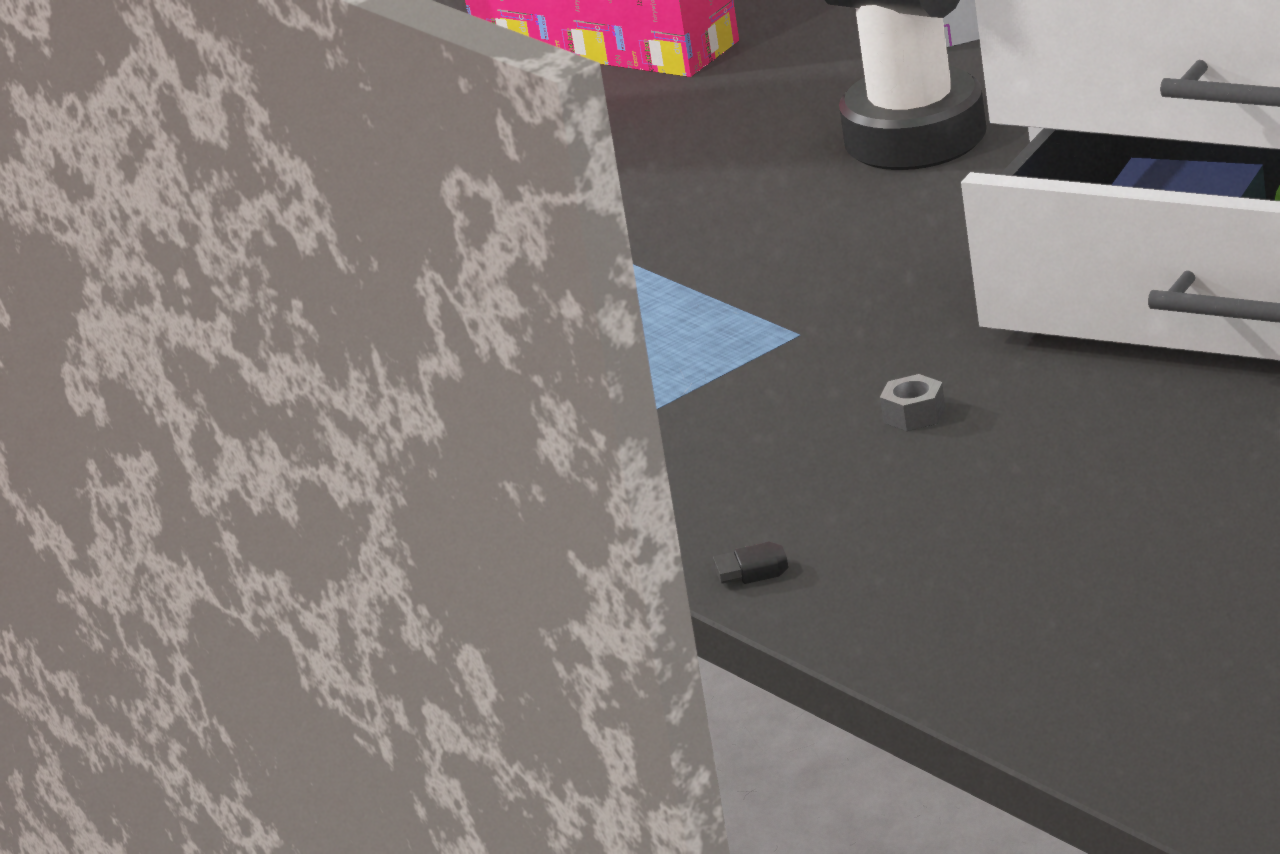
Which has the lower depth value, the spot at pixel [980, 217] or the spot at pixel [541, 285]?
the spot at pixel [541, 285]
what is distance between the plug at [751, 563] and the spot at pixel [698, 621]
0.04 metres
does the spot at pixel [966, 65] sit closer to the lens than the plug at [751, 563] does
no
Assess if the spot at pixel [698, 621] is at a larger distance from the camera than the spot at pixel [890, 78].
no
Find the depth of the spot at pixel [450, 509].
1.94 metres
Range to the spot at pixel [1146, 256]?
2.72 metres
